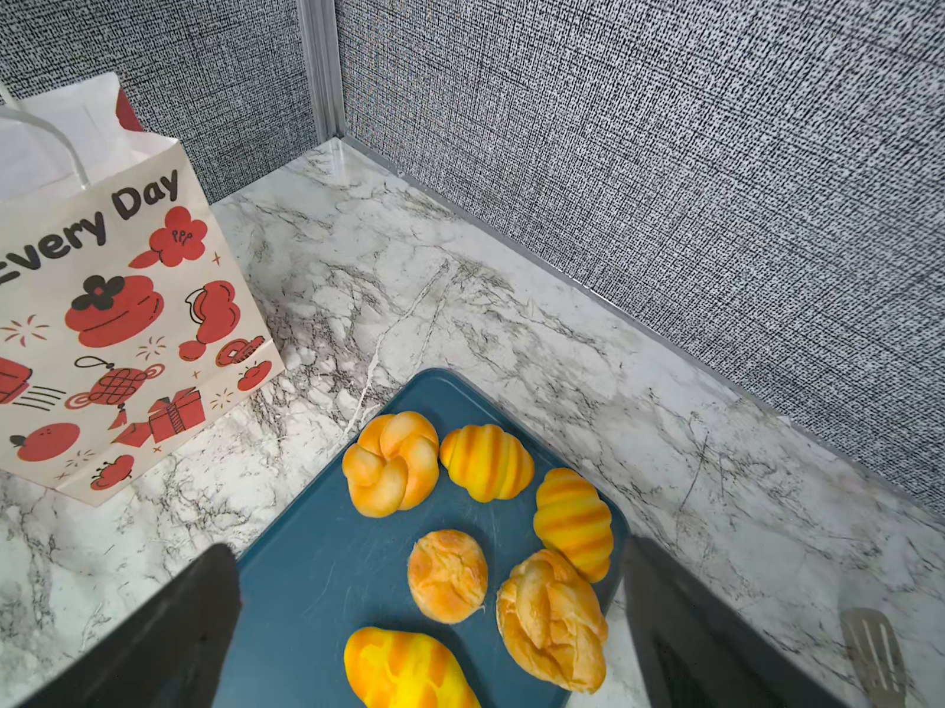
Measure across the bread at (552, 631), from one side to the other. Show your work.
Actual size ~ 7.9 cm
Edges: (518, 663), (594, 593)
Size in pixels = sqrt((594 - 518)**2 + (663 - 593)**2) = 103 px
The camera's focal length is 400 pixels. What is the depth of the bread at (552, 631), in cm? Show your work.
Depth = focal length * actual size / size in pixels = 400 * 7.9 / 103 = 30.7 cm
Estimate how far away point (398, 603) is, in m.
0.345
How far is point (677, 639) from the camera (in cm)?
7.8
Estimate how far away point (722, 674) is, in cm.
6.7
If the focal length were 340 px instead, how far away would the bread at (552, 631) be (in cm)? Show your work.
Depth = focal length * actual size / size in pixels = 340 * 7.9 / 103 = 26.1 cm
